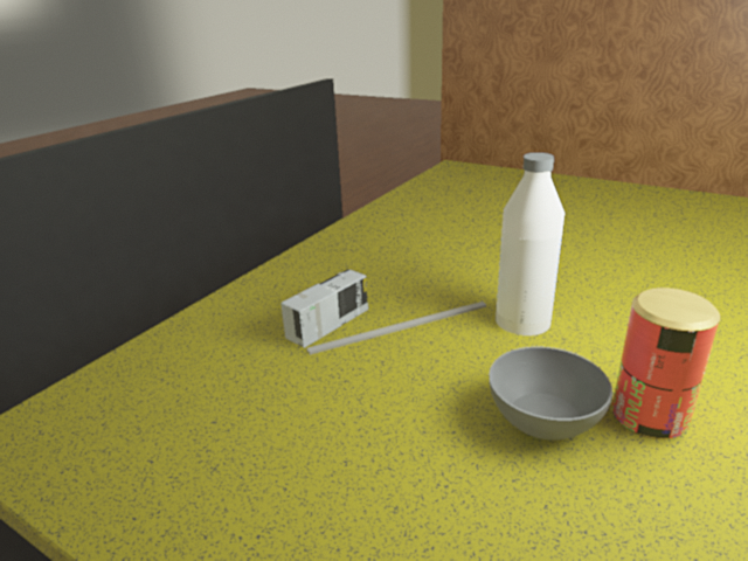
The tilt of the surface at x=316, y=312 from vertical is 0°.
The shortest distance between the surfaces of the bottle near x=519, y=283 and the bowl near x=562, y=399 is 9 centimeters.
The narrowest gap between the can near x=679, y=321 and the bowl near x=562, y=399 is 1 centimeter.
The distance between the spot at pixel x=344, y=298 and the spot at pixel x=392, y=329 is 7 centimeters.
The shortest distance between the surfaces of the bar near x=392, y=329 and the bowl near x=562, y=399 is 15 centimeters.
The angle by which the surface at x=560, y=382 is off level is 53°.
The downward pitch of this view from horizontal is 28°.
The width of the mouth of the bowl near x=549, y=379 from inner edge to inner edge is 10 centimeters.
